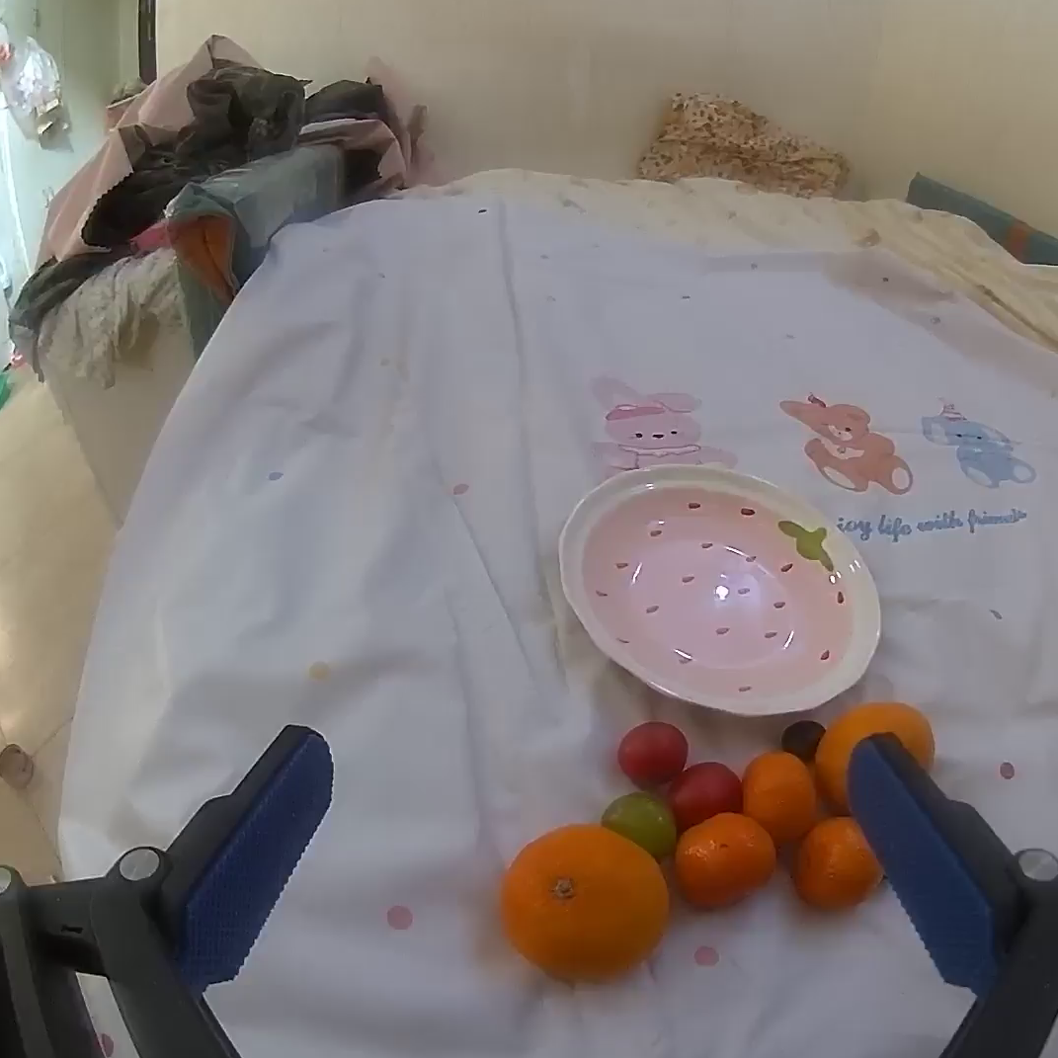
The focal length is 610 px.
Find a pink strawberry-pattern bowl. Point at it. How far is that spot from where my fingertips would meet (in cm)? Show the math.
Where the fingertips would meet: pixel (585, 718), depth ≈ 13.1 cm
Pink strawberry-pattern bowl: pixel (720, 589), depth ≈ 37.5 cm
Ahead = object depth - fingertip depth = 37.5 - 13.1 = 24.4 cm
Right of the fingertips ≈ 8.4 cm
Down from the fingertips ≈ -1.6 cm
Straight-line distance = sqrt(ahead^2 + right^2 + down^2) = sqrt(24.4^2 + 8.4^2 + (-1.6)^2) = 25.9 cm
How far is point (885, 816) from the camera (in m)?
0.088
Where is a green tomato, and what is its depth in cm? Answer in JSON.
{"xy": [638, 821], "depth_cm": 23.7}
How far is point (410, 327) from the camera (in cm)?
53.4
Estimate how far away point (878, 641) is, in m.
0.342
